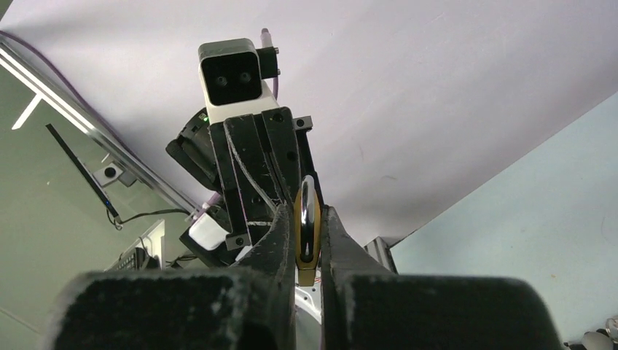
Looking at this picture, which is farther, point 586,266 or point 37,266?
point 37,266

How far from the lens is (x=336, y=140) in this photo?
2.365 ft

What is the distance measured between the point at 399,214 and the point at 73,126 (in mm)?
792

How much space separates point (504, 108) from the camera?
68.3 cm

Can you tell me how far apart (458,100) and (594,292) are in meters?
0.43

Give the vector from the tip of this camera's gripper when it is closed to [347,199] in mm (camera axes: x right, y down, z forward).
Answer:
(91, 40, 629)

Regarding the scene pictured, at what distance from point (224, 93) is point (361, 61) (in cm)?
47.9

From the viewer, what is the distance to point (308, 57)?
652mm

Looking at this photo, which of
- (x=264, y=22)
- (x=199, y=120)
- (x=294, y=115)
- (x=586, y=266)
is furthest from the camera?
(x=294, y=115)

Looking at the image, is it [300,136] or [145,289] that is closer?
[145,289]

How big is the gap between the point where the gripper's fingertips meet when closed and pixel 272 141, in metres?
0.09

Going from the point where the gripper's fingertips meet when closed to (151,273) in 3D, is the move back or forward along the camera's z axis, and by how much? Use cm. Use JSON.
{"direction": "back", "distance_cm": 11.4}

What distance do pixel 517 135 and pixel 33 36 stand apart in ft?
3.48

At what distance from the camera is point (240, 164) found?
0.21 m

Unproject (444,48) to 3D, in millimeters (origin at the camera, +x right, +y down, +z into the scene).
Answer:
(274, -262, 640)

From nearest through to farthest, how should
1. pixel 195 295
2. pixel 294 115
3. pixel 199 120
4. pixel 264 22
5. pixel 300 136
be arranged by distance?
pixel 195 295
pixel 300 136
pixel 199 120
pixel 264 22
pixel 294 115

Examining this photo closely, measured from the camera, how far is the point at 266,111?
227 millimetres

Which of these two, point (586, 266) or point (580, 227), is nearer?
point (586, 266)

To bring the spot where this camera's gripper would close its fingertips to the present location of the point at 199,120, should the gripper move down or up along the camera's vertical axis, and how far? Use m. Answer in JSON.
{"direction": "up", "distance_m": 0.069}

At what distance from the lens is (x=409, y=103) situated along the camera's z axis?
68.4 cm

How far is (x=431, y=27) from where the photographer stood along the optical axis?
0.62 meters

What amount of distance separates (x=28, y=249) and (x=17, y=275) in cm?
10.9

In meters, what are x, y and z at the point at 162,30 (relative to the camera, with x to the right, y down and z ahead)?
(-0.304, -0.297, 0.633)

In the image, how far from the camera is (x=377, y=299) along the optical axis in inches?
1.30

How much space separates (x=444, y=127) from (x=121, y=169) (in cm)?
74.9

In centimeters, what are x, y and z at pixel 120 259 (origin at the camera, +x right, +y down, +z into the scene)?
(-49.1, 21.3, 80.0)

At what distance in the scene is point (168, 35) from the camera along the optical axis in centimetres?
63.7
